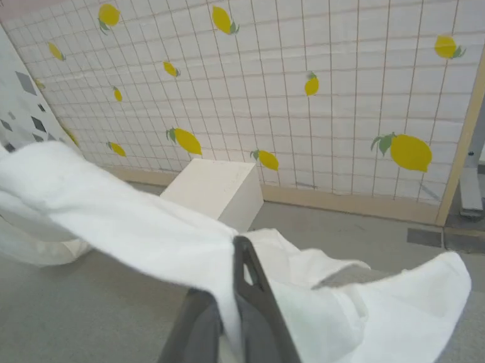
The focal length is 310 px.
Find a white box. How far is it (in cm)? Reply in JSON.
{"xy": [216, 189], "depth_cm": 83.7}
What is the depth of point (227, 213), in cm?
78.5
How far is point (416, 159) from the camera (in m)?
0.66
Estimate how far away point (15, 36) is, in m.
0.97
